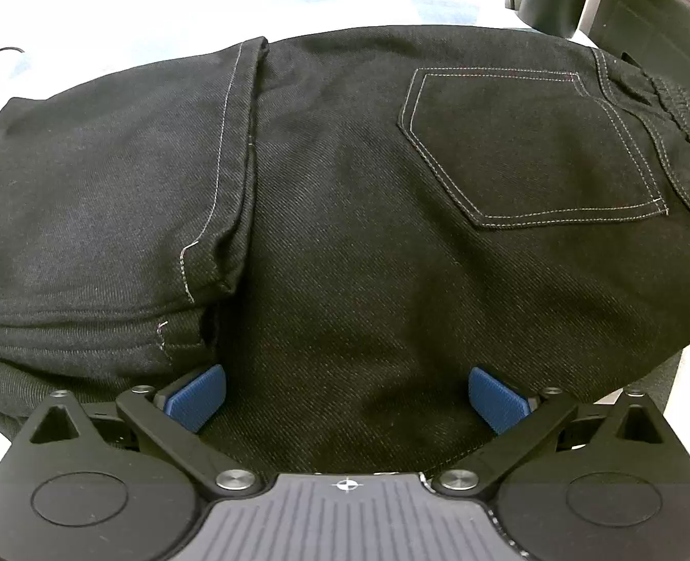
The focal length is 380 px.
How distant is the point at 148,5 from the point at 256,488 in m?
0.578

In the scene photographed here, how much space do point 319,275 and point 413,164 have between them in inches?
3.03

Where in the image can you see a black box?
(678, 44)

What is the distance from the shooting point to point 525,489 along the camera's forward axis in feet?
0.177

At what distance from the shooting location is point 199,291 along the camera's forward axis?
0.146 meters

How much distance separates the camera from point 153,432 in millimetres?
74

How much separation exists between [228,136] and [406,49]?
14.7cm

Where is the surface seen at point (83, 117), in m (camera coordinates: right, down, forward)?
(-0.197, -0.123, 0.221)

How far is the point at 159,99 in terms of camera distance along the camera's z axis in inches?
8.72

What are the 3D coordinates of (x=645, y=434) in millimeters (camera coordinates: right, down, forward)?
(74, 38, 67)

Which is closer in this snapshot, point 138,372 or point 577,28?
point 138,372

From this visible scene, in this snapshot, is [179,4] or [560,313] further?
[179,4]

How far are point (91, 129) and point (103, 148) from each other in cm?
3.4

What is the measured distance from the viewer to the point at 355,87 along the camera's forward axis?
22.0 centimetres

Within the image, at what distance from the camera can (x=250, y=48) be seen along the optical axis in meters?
0.241

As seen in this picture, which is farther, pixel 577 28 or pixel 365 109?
pixel 577 28

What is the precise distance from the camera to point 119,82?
23.4 centimetres

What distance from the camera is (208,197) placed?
0.569ft
